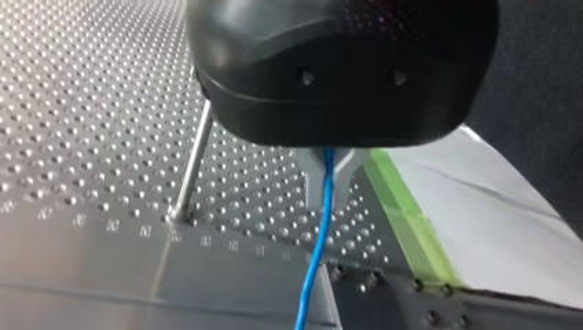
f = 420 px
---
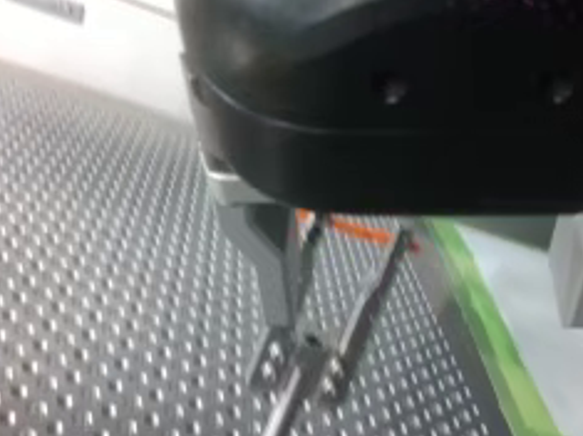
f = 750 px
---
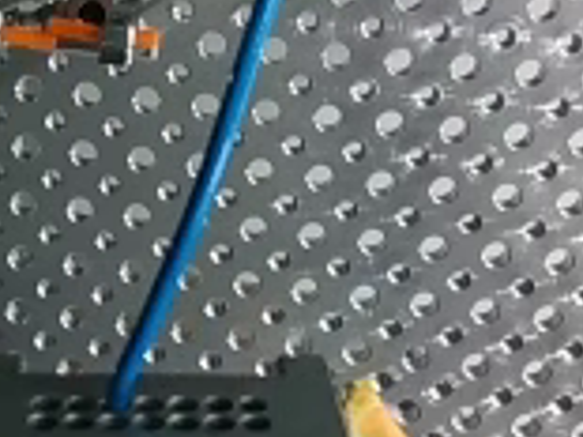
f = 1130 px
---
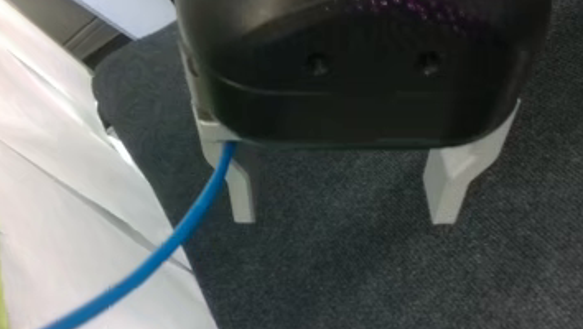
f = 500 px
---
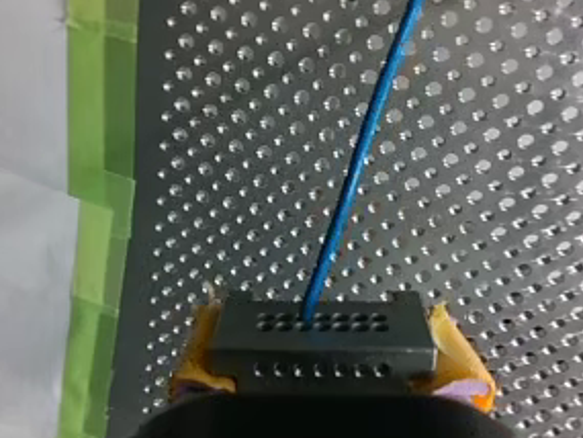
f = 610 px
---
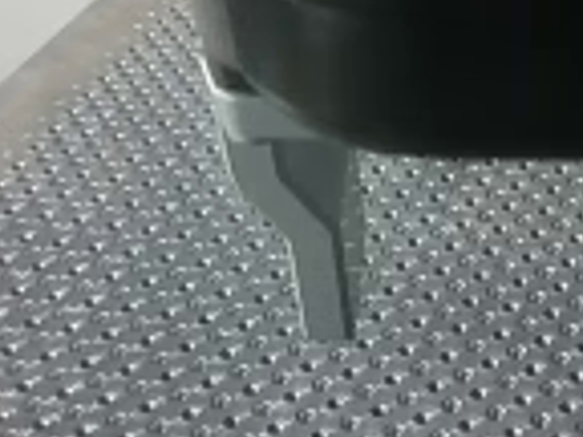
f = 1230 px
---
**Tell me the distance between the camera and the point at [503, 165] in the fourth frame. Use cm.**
Around 51.1 cm.

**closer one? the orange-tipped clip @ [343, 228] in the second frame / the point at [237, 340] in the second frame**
The point at [237, 340] in the second frame sits closer.

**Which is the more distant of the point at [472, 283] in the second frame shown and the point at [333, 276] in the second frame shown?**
The more distant is the point at [472, 283] in the second frame shown.

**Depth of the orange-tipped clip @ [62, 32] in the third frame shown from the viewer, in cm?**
20.7 cm, roughly.

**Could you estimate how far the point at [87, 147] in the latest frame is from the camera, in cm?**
The point at [87, 147] in the latest frame sits about 73.2 cm away.

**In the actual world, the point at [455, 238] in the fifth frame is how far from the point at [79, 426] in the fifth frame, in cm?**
It's about 35.7 cm.

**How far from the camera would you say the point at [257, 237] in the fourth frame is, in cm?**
That's 61.7 cm.

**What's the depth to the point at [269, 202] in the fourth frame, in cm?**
Maybe 64.7 cm.

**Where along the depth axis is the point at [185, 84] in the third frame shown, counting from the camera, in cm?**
Close to 37.2 cm.

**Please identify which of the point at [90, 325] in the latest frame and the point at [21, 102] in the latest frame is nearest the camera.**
Looks like the point at [90, 325] in the latest frame.

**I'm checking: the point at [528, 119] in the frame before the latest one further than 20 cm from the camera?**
yes

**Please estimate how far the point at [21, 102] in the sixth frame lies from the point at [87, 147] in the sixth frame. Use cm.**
It comes to 7.3 cm.

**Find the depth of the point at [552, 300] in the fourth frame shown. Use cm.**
Estimated at 43.7 cm.

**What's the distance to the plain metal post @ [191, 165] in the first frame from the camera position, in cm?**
Approximately 28.0 cm.

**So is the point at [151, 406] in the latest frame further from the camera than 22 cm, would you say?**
yes

